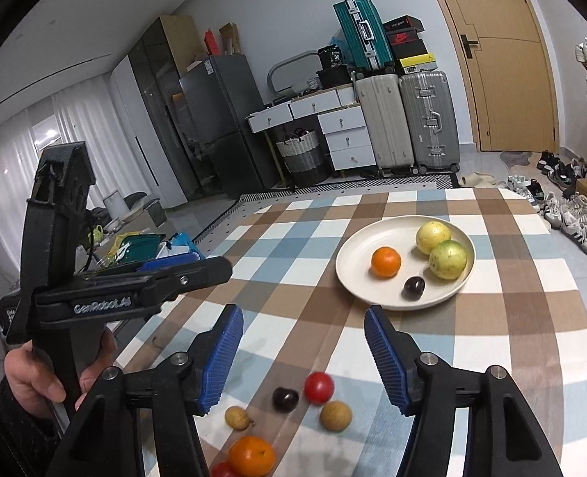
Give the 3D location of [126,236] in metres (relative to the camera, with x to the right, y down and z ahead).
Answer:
(-0.694, -0.015, 0.883)

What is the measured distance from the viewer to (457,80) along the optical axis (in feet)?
4.677

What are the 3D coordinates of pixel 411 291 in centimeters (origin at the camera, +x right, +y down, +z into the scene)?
(13.6, 6.1, 26.4)

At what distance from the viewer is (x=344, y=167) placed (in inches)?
74.71

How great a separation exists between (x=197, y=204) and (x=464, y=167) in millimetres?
2822

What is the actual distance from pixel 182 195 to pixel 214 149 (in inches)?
40.29

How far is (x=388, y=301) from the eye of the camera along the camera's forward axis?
28.0 cm

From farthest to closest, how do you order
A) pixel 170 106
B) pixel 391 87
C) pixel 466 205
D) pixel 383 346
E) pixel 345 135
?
pixel 170 106 > pixel 345 135 > pixel 391 87 > pixel 466 205 > pixel 383 346

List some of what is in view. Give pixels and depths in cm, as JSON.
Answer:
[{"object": "brown round fruit", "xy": [335, 416], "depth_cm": 16.8}, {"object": "red tomato", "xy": [318, 388], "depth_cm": 19.7}, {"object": "cream plate", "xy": [357, 259], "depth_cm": 36.5}, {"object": "dark plum", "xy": [414, 288], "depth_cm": 26.1}, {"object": "small yellow fruit", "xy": [237, 417], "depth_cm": 19.4}]

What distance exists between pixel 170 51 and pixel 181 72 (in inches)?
12.97

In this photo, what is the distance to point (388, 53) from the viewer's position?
4.227 ft

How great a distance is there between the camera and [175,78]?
2.018m

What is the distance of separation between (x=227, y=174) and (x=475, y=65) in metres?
2.515

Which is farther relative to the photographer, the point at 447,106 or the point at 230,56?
the point at 230,56

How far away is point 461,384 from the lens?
0.195ft

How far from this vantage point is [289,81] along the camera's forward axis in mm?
2010

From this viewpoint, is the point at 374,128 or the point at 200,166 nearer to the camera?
the point at 374,128

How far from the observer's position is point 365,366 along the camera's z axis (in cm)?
22.4
